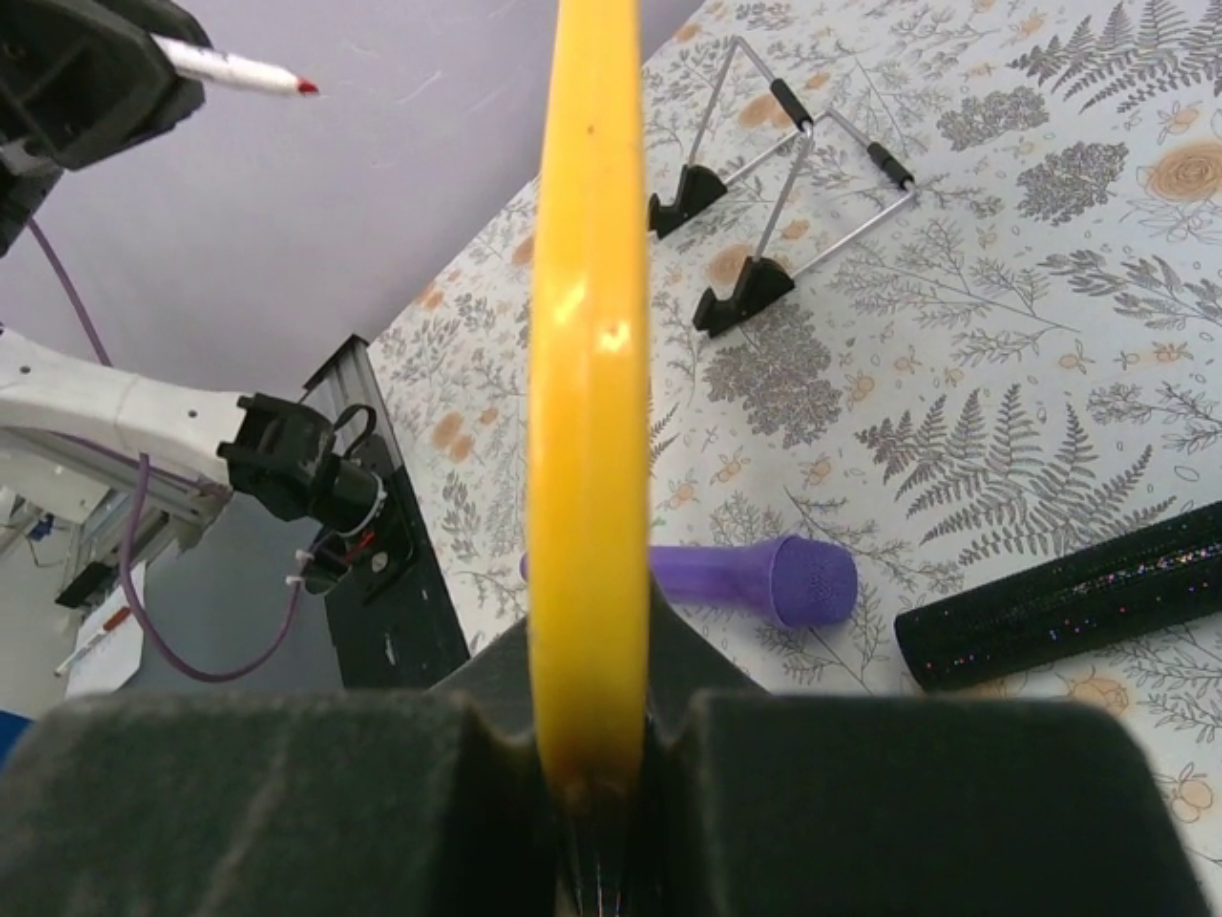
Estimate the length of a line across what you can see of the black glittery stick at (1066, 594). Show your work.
Real size ≈ 3.8 cm
Endpoints: (1055, 560), (1086, 650)
Size in pixels = √((1086 - 1055)² + (650 - 560)²) = 95 px
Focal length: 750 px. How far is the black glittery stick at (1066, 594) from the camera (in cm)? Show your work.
Depth = focal length · real size / size in pixels = 750 · 3.8 / 95 = 30.0 cm
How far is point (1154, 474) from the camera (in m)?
0.34
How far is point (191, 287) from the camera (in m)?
0.83
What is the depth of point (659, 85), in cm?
79.6
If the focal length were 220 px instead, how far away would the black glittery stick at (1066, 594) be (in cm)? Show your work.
Depth = focal length · real size / size in pixels = 220 · 3.8 / 95 = 8.8 cm
